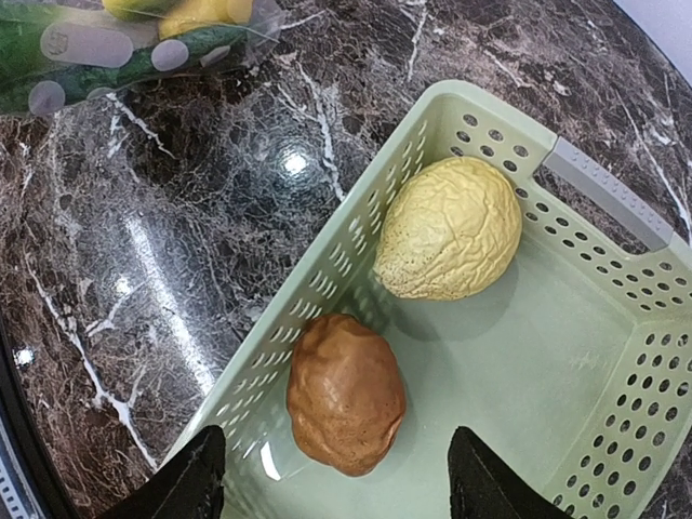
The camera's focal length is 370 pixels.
forward gap from the jaw tips along the tool axis to the brown plastic potato: 5.3 centimetres.
side shift to align with the brown plastic potato: Right by 0.5 centimetres.
